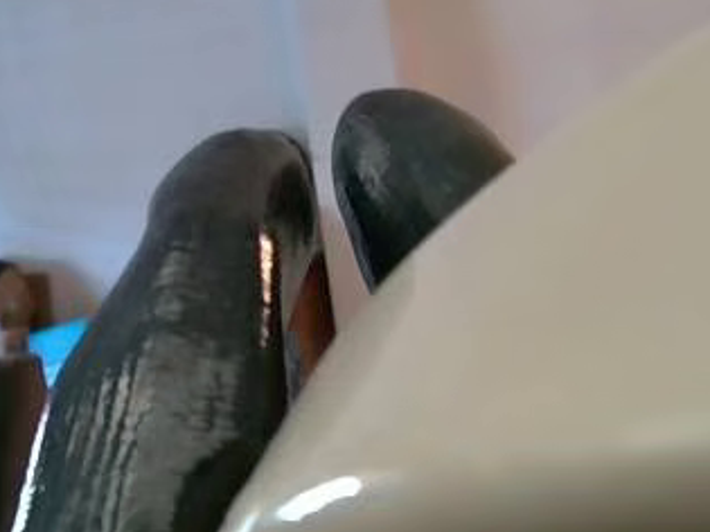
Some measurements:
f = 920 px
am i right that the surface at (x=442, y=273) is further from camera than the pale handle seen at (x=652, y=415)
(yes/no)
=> Yes.
